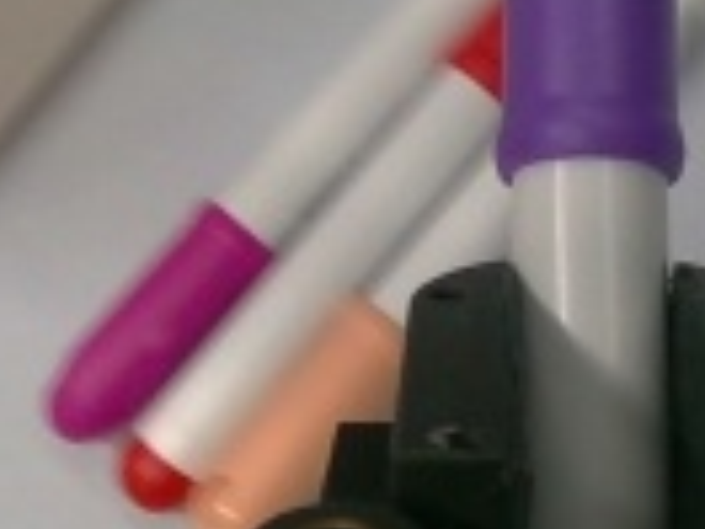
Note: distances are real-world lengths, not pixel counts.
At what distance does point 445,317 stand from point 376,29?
0.456 ft

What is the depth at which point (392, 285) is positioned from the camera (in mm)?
192

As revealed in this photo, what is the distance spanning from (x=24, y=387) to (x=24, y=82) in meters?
0.058

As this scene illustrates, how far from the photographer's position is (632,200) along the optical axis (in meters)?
0.094

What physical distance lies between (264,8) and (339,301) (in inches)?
2.75

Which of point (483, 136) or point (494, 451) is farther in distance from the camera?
point (483, 136)

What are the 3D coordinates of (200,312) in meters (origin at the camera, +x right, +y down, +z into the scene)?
(-0.025, 0.008, 0.202)

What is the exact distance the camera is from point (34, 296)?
0.228 metres

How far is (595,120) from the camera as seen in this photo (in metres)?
0.095

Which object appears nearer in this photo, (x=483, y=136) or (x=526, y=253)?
(x=526, y=253)

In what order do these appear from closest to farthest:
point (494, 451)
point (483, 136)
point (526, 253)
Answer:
point (494, 451)
point (526, 253)
point (483, 136)

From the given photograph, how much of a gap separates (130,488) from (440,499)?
0.435 ft

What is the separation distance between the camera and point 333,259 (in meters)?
0.197

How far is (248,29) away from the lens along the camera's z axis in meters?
0.232

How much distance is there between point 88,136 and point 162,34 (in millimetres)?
25

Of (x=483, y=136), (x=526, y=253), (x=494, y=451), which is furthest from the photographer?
(x=483, y=136)

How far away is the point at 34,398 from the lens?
0.726 feet

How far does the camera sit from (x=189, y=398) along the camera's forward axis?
0.197 meters

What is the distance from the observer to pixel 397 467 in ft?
0.243

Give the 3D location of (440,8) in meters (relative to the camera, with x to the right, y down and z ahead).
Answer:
(0.016, -0.045, 0.206)

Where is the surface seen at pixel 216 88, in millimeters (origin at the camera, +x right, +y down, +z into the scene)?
(-26, -34, 230)
